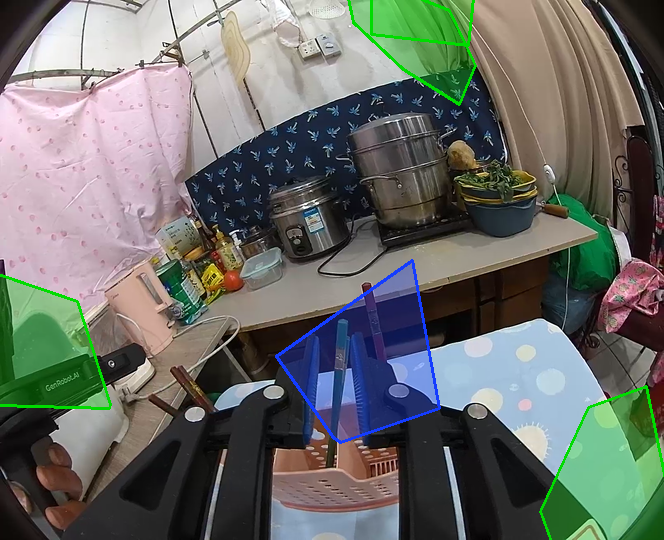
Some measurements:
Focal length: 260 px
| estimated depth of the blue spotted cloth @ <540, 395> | 23.6 cm. |
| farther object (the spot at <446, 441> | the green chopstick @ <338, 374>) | The green chopstick @ <338, 374>. |
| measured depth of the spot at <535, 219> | 59.6 cm. |
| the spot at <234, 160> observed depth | 100.8 cm. |
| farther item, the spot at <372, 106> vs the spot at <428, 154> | The spot at <372, 106>. |
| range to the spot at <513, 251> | 50.8 cm. |
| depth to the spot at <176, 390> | 43.1 cm. |
